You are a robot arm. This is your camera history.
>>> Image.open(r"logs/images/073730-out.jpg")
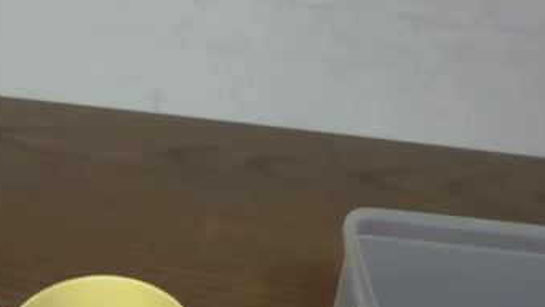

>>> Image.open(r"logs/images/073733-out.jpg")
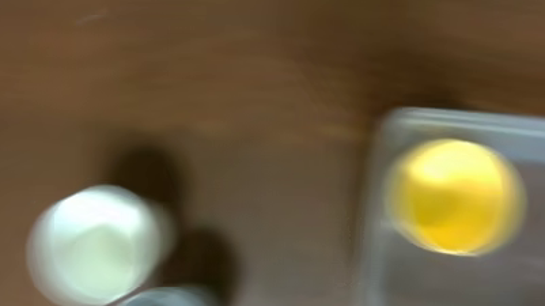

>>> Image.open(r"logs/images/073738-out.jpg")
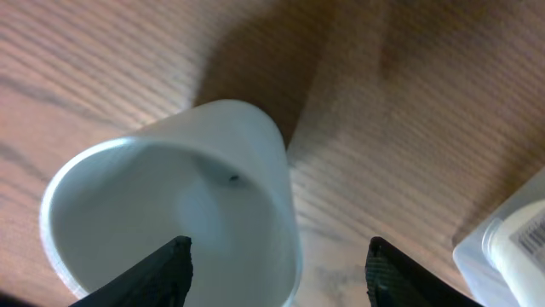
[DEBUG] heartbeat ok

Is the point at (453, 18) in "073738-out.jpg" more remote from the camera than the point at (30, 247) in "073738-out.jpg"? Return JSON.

{"estimate": false}

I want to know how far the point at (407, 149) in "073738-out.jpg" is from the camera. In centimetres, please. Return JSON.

{"estimate_cm": 14.7}

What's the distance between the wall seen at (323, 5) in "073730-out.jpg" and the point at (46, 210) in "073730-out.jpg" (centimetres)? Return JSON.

{"estimate_cm": 34.4}

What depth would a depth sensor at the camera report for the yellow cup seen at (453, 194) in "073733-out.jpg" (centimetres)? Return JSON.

{"estimate_cm": 29.1}

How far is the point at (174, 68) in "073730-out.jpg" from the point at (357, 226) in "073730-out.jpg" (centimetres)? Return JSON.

{"estimate_cm": 34.9}

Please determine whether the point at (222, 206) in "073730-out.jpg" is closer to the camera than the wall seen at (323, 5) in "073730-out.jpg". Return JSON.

{"estimate": true}

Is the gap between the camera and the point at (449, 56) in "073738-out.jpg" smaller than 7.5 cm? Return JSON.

{"estimate": false}

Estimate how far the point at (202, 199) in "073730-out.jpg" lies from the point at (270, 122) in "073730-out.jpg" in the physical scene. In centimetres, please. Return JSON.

{"estimate_cm": 18.1}

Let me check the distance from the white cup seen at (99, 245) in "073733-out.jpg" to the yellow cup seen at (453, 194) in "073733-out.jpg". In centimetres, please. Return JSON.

{"estimate_cm": 26.2}

